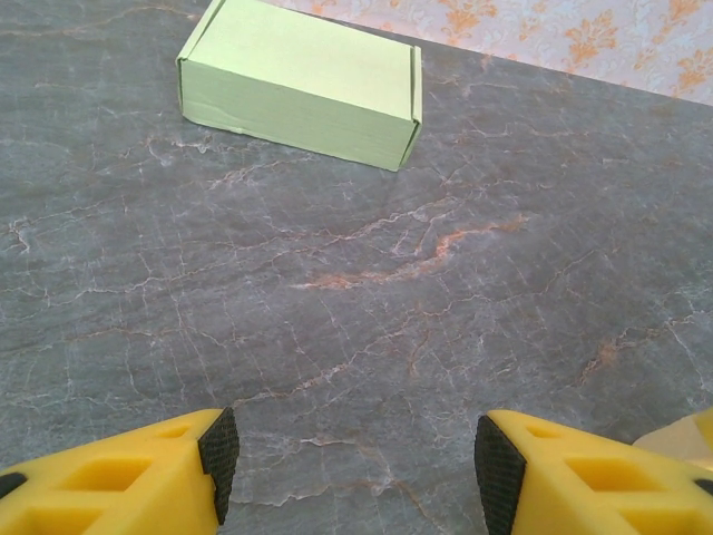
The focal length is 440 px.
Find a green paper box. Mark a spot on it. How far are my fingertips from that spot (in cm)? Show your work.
Where the fingertips would meet: at (356, 430), depth ≈ 9.4 cm
Green paper box: at (271, 73), depth ≈ 26.8 cm
Forward = object depth - fingertip depth = 26.8 - 9.4 = 17.4 cm
Right of the fingertips ≈ -5.0 cm
Down from the fingertips ≈ -15.5 cm
Distance = √(forward² + right² + down²) = √(17.4² + (-5.0)² + (-15.5)²) = 23.8 cm
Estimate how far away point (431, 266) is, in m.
0.262
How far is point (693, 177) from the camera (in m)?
0.407
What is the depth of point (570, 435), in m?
0.077
